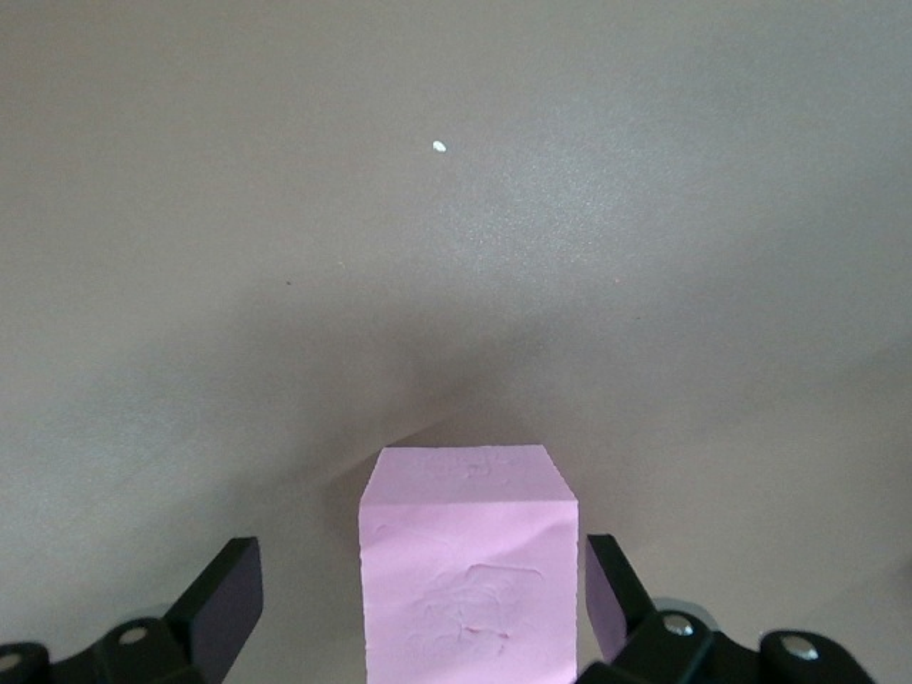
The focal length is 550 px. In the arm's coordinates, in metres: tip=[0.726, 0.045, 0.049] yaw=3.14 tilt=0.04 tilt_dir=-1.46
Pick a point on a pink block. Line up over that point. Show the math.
Pink block: pixel (469, 563)
Spot straight below the gripper: (423, 545)
Offset right in the image ~ 0.014 m
Offset up in the image ~ -0.003 m
Image right, in the arm's axes = (cos(yaw), sin(yaw)) = (cos(3.14), sin(3.14)) = (-1.000, 0.002)
Image up, in the arm's axes = (-sin(yaw), cos(yaw)) = (-0.002, -1.000)
Move = offset right * image right + offset up * image up = 0.014 * (-1.000, 0.002) + (-0.003) * (-0.002, -1.000) = (-0.014, 0.003) m
New position = tip + move = (0.726, 0.045) + (-0.014, 0.003) = (0.712, 0.048) m
Distance to move = sqrt((-0.014)**2 + 0.003**2) = 0.014 m
Lined up before moving (within 0.02 m)? 0.014 < 0.02, so yes
